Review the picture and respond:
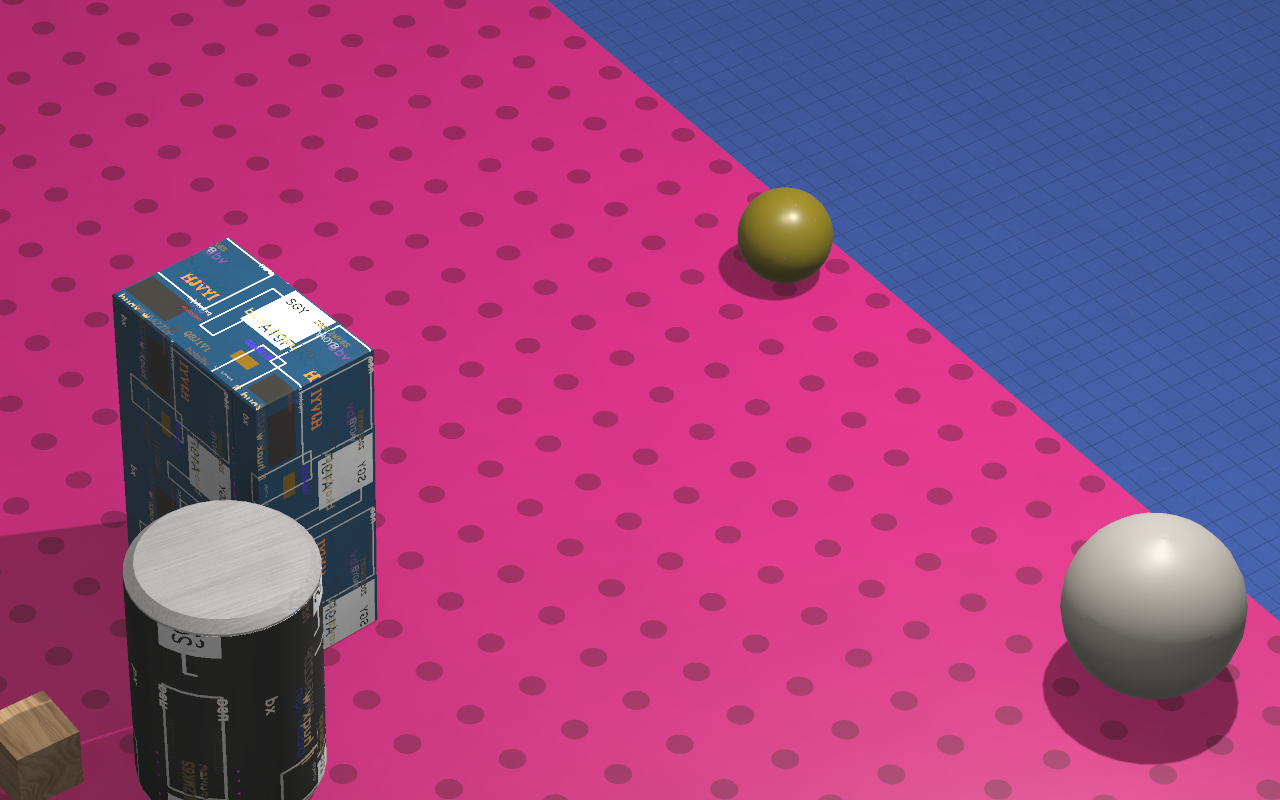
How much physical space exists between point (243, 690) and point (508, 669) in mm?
156

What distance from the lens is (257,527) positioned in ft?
5.106

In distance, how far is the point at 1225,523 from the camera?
2676 mm

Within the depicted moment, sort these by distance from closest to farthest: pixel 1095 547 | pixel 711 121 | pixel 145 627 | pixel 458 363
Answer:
pixel 145 627, pixel 1095 547, pixel 458 363, pixel 711 121

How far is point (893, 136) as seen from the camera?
2988 mm

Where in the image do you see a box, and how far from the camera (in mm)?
(251, 412), 1561 mm

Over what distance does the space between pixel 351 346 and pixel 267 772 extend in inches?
6.52

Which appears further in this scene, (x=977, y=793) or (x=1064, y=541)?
(x=1064, y=541)

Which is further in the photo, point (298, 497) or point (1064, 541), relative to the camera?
point (1064, 541)

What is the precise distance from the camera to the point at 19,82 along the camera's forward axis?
6.416 feet

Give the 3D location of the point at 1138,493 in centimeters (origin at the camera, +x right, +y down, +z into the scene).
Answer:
(32.5, 6.1, 269.6)

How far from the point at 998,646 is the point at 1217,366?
1152mm

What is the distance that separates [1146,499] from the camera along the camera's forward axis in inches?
105.97

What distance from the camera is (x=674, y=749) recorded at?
1629 mm

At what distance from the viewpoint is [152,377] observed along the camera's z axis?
5.290 feet

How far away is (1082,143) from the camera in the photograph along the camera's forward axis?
2988 millimetres

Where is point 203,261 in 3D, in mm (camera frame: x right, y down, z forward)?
(-171, -54, 1625)
